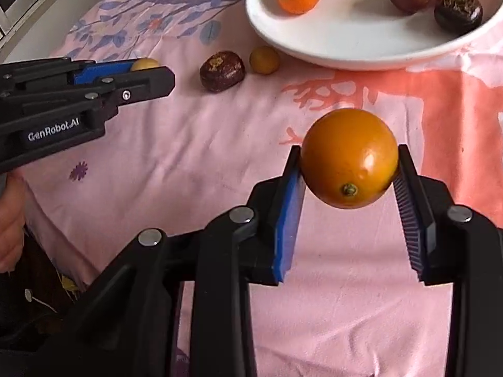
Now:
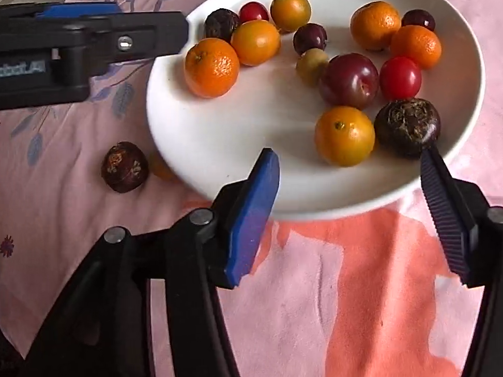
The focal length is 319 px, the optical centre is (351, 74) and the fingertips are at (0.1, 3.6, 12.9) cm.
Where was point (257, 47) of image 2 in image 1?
out of view
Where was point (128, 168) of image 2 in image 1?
[229, 66]
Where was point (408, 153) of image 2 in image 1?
[462, 31]
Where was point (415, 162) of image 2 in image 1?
[468, 34]
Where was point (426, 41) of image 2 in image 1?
out of view
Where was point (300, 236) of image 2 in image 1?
[387, 95]
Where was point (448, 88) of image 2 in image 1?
out of view
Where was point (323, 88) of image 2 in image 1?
out of view
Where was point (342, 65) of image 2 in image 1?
out of view
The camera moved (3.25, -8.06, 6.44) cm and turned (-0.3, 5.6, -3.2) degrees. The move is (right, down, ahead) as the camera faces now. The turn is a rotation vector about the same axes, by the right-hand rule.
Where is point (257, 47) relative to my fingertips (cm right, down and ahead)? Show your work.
Match in image 1: out of view, so can't triangulate
Depth ≈ 23.6 cm
Right of the camera ≈ -7.2 cm
Down from the camera ≈ -2.1 cm
From the fingertips = (right, down, depth) − fingertips = (-7.2, -2.1, 23.6) − (0.1, 3.6, 12.9) = (-7.3, -5.7, 10.7) cm
Is that point where the fingertips would close? no
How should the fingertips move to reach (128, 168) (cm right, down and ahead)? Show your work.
Match in image 1: (229, 66)
Lens distortion: too large to triangulate
Depth ≈ 17.6 cm
Right of the camera ≈ -15.7 cm
Down from the camera ≈ 6.6 cm
From the fingertips = (right, down, depth) − fingertips = (-15.7, 6.6, 17.6) − (0.1, 3.6, 12.9) = (-15.8, 3.0, 4.7) cm
Is that point where the fingertips would close? no
